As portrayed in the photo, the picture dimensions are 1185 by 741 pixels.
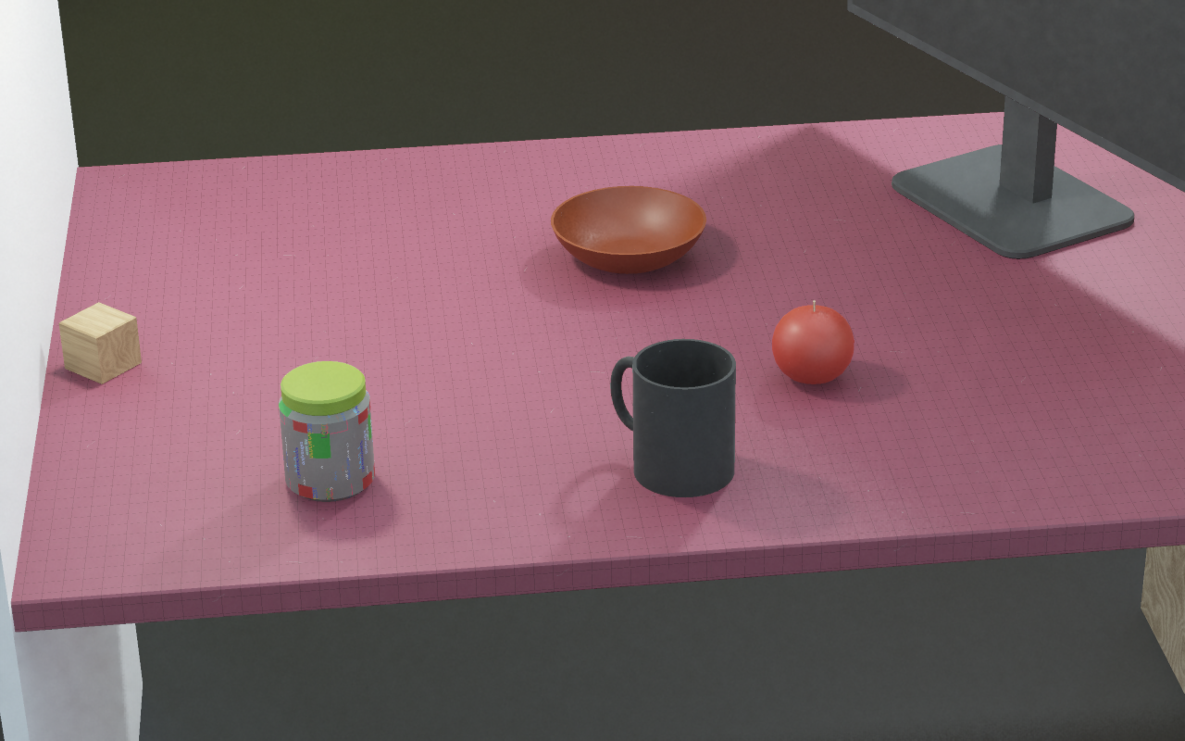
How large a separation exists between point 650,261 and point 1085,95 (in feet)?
1.492

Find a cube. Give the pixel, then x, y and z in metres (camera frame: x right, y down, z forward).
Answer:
[100, 343], at (-0.451, -0.025, 2.391)

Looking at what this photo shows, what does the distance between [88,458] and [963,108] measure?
104.30 inches

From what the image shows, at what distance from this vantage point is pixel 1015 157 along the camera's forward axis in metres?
2.692

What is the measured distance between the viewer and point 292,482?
2.226m

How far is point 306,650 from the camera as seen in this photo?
10.613 ft

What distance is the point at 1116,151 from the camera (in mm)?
2530

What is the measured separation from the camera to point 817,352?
2.346m

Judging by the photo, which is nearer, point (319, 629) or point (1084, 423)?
point (1084, 423)

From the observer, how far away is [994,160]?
277.9cm

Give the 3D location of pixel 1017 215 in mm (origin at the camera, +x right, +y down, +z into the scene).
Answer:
(434, -158, 2663)

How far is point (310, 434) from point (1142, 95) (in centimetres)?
86.8

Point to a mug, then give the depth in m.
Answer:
(680, 416), 2.184 m

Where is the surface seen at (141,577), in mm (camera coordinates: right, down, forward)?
(-368, 169, 2130)

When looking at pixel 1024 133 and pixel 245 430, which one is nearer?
pixel 245 430

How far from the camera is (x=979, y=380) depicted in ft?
7.840

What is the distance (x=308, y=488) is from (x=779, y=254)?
24.66 inches

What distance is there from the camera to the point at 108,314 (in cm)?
242.2

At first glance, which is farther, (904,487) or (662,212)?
(662,212)
